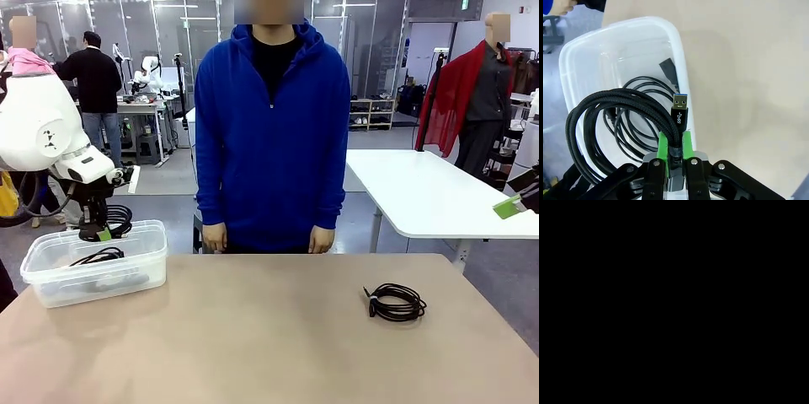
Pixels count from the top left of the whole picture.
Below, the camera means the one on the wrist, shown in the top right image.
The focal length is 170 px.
Determine whether the bin near (681, 63) is located at a distance greater than 40 centimetres from the camera.

No

Determine whether pixel (803, 20) is located at a distance greater than 50 centimetres from the camera.

No

Determine whether pixel (729, 77) is located at a distance greater than 40 centimetres from the camera.

No

